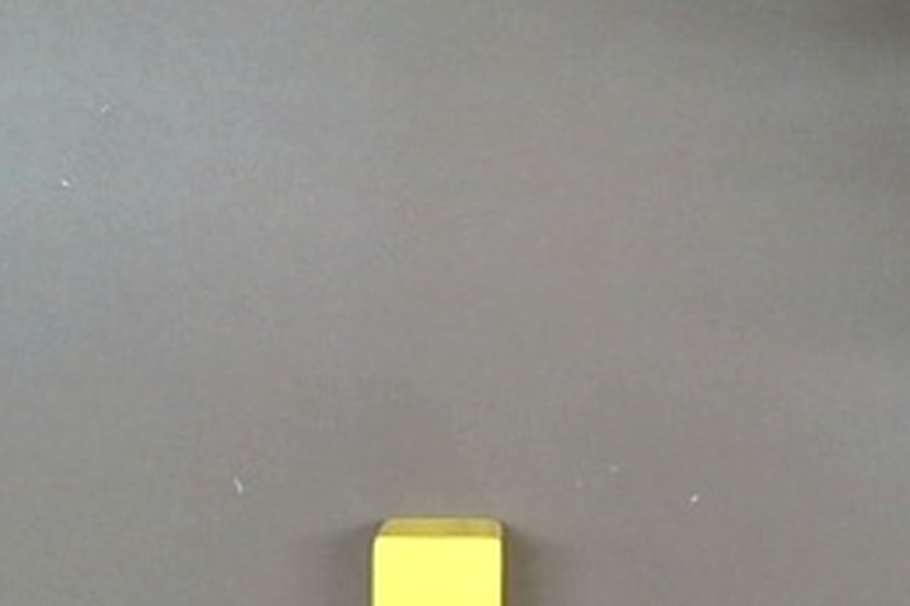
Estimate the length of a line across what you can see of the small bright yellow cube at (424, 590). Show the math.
Physical size ≈ 4.9 cm
Edges: (376, 590), (502, 590)
Apparent size = 502 - 376 = 126 px
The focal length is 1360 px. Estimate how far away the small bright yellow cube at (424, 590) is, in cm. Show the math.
Distance = focal length × physical size / apparent size = 1360 × 4.9 / 126 = 52.9 cm
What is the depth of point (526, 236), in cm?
56.0
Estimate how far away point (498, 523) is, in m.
0.572
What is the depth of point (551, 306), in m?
0.563
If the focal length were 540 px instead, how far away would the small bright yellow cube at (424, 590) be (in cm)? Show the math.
Distance = focal length × physical size / apparent size = 540 × 4.9 / 126 = 21.0 cm
